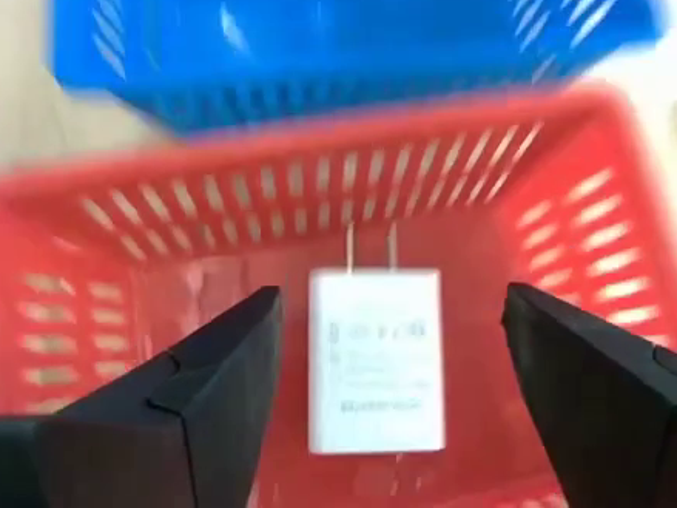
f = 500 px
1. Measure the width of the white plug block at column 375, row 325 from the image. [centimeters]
3.5 centimetres
